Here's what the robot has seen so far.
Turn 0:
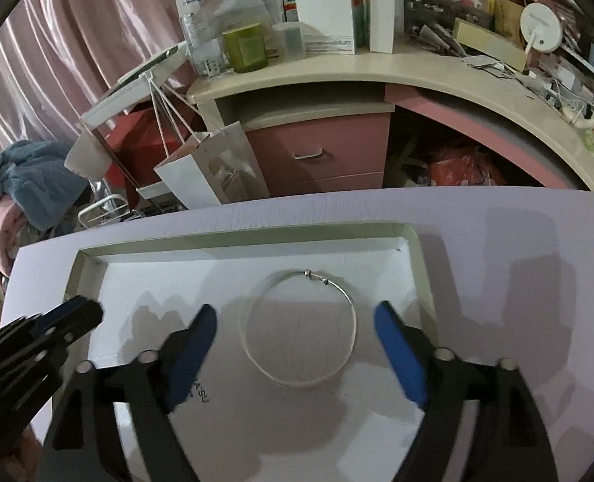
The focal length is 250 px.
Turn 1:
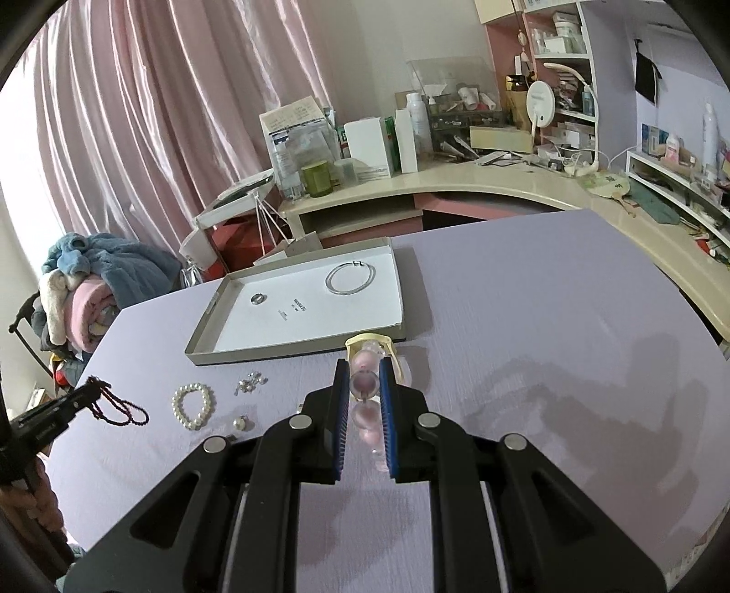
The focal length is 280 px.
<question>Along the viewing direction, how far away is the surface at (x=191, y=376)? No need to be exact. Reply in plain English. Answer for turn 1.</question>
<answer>It's 33 centimetres away.</answer>
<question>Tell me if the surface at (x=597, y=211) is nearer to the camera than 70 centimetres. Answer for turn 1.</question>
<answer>yes</answer>
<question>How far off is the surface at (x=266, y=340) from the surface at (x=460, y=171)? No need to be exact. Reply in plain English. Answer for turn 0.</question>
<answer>75 centimetres or so.</answer>
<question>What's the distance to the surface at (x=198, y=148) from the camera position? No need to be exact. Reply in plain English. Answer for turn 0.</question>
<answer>It's about 40 centimetres away.</answer>
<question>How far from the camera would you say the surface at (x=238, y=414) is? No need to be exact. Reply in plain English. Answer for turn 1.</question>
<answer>I'd estimate 27 centimetres.</answer>
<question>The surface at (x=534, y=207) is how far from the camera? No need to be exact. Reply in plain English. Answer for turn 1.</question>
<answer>Estimated at 60 centimetres.</answer>
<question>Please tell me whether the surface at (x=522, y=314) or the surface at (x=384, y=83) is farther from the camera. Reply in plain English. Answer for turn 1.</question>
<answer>The surface at (x=384, y=83) is further away.</answer>
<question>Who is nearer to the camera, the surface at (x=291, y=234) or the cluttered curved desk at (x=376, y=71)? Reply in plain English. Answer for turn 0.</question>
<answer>Pretty sure it's the surface at (x=291, y=234).</answer>
